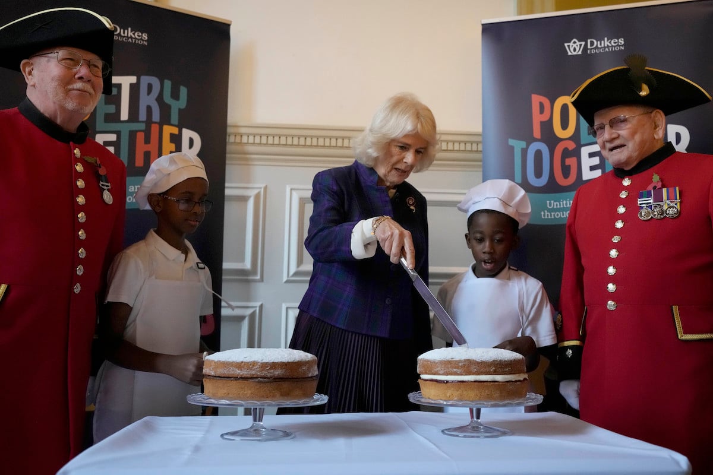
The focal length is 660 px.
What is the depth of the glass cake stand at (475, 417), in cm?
146.0
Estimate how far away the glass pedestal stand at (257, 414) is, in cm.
141.6
